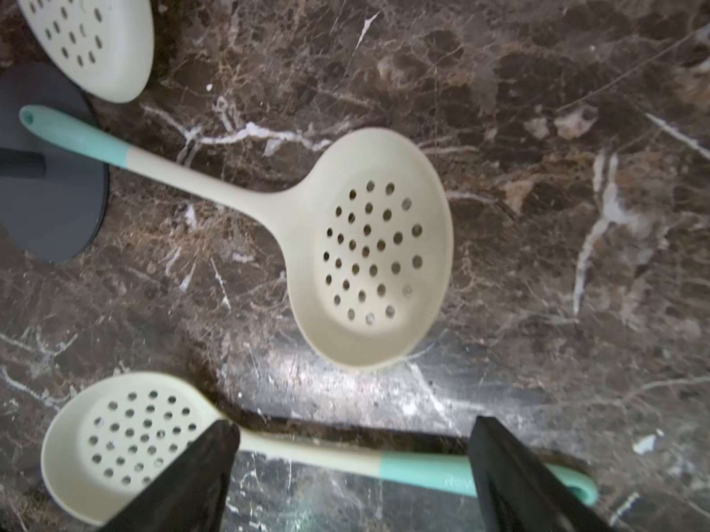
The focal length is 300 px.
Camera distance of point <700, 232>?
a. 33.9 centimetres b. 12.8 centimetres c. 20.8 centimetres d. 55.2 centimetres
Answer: b.
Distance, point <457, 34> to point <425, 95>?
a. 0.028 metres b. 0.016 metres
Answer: a.
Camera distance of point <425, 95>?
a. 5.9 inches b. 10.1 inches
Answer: a.
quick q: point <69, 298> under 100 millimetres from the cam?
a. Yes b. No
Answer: b.
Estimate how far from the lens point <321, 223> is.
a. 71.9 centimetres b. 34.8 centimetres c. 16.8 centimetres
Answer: c.
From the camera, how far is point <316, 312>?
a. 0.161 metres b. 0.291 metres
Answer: a.
